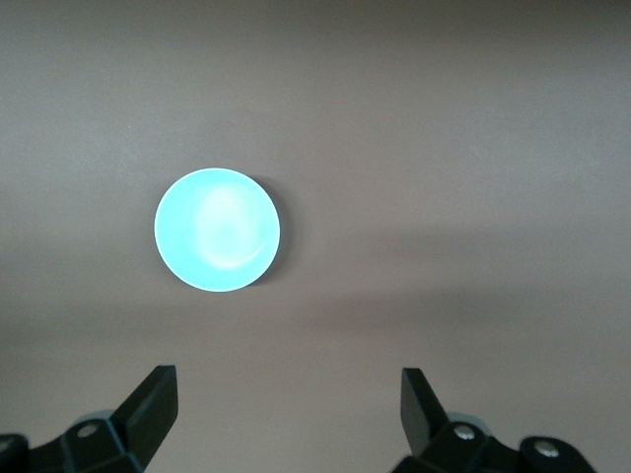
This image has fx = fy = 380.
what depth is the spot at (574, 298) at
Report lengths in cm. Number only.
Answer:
42.8
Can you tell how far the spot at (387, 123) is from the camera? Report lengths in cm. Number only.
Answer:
39.9
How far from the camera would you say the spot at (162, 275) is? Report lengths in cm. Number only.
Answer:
41.3
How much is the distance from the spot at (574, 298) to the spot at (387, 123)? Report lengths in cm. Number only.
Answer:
28.9
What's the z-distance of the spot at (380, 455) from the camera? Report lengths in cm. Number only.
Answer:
44.7
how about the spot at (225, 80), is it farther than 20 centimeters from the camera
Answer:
yep
